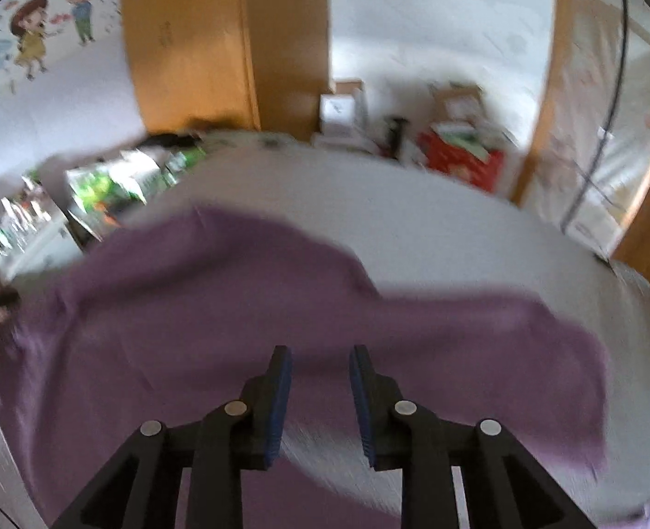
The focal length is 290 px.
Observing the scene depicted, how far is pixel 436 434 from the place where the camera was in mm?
61

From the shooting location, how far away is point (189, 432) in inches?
2.60

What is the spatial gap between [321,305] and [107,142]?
1.507 metres

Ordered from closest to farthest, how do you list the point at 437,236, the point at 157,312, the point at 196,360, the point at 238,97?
the point at 196,360
the point at 157,312
the point at 437,236
the point at 238,97

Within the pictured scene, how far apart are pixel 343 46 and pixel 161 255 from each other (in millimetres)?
1289

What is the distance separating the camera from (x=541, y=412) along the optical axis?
5.62 inches

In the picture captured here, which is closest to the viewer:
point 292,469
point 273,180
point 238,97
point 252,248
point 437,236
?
point 292,469

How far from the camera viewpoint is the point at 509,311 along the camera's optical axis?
0.652ft

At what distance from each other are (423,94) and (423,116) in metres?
0.106

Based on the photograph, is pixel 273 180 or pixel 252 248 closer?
pixel 252 248

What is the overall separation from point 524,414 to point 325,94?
1.376 meters

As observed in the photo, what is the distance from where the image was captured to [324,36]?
0.970m

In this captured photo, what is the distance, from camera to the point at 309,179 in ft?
1.258

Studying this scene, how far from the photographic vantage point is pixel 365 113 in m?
1.200

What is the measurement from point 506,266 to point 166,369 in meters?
0.341

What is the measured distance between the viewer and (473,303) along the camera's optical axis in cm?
19.8

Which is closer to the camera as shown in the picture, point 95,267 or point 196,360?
point 196,360

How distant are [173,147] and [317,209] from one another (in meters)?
0.640

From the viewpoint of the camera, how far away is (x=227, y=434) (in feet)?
0.202

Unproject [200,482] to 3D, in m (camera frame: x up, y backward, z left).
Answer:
(-0.048, -0.045, 0.028)

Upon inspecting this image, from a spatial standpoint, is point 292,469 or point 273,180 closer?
point 292,469

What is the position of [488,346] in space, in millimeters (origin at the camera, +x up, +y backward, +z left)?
(-62, -188, -127)

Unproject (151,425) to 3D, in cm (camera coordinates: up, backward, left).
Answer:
(-4.6, -6.1, 5.0)
